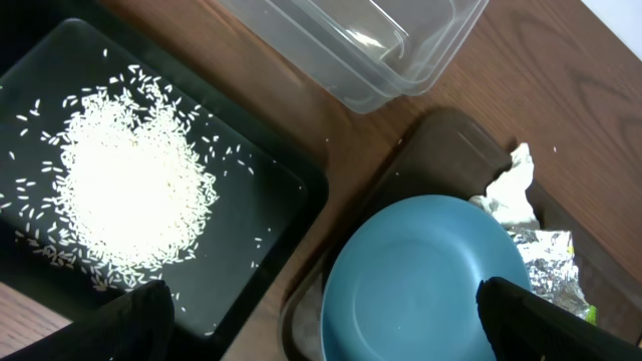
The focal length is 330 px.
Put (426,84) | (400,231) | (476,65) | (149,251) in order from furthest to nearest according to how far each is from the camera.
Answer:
1. (476,65)
2. (400,231)
3. (149,251)
4. (426,84)

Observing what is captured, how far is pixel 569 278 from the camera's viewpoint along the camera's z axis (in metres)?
0.31

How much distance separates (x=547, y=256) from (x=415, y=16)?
0.28 metres

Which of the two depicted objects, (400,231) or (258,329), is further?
(400,231)

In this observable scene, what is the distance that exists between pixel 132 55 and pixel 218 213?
0.493 feet

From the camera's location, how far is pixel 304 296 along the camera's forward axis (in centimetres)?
28.9

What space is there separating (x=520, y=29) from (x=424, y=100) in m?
0.17

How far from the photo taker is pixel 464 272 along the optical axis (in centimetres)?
32.8

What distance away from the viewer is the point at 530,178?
34.1 centimetres

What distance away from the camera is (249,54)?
0.30m

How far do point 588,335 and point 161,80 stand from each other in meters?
0.31

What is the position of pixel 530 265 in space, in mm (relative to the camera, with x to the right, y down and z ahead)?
(203, 82, 317)

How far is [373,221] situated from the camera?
284 mm

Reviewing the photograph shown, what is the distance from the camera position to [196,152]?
0.28 meters

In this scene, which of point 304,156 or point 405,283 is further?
point 405,283

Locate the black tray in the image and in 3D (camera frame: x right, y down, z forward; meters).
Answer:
(286, 186), at (-0.034, 0.004, 0.295)

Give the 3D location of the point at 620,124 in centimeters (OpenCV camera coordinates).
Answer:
(39.0, -7.4, 42.4)

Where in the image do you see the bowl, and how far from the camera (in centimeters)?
[421,271], 31.8 centimeters

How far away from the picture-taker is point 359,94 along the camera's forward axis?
29.2cm
